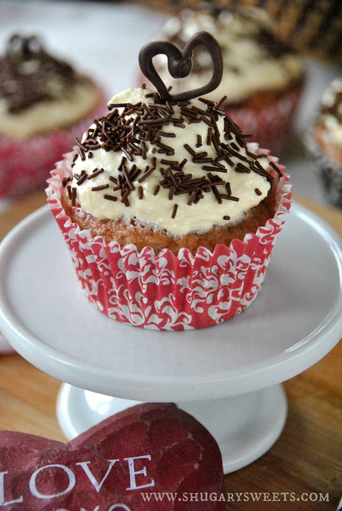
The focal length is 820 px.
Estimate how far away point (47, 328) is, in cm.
20.7
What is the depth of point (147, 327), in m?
0.21
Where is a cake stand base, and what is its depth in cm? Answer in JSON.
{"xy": [218, 416], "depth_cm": 22.8}
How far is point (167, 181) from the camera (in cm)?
19.9
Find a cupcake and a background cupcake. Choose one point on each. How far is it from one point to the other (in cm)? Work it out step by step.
Cupcake: at (169, 211), depth ≈ 20.0 cm
Background cupcake: at (244, 68), depth ≈ 36.9 cm
Difference in the image plane ≈ 8.1 cm
Depth difference = 36.9 - 20.0 = 16.9 cm
Straight-line distance = √(difference in the image plane² + depth difference²) = √(8.1² + 16.9²) = 18.7 cm
